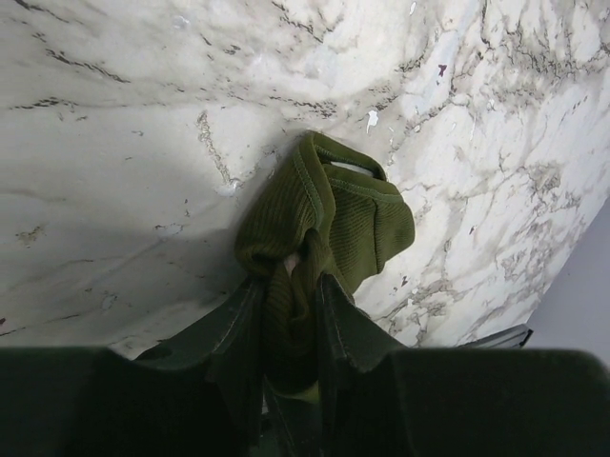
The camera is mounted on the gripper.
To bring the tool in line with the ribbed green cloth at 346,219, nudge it right.
